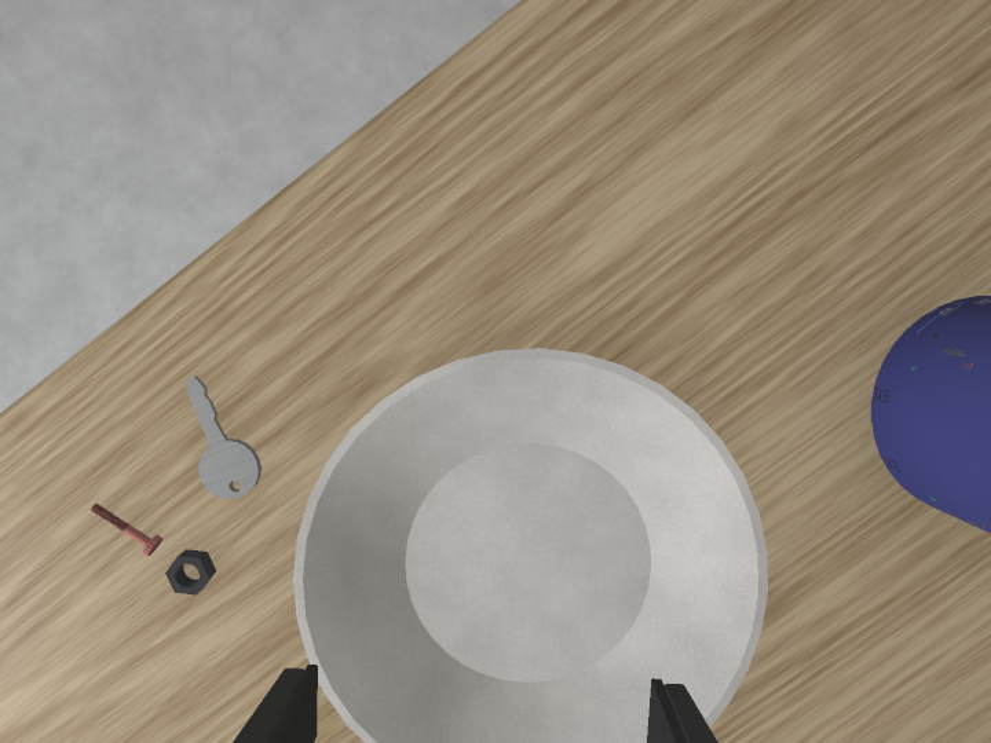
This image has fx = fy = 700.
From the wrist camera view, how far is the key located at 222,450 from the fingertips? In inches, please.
5.6 inches
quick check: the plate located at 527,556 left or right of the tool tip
right
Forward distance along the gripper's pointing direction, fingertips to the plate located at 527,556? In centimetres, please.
10.8 centimetres
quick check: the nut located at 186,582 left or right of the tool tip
left
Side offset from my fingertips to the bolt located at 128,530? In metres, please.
0.122 metres left
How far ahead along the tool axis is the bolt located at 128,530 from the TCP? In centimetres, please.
10.6 centimetres
